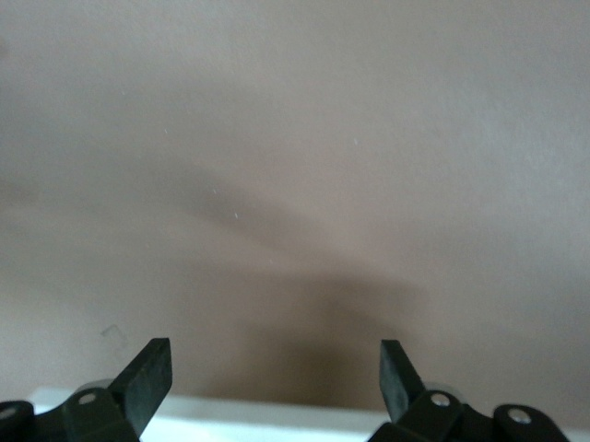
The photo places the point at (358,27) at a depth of 0.243 m.
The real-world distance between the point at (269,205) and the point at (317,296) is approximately 0.088 m.
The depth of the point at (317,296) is 0.304 m.
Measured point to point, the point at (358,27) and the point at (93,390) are 0.252 m apart.
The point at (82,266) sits 0.320 m from the camera.
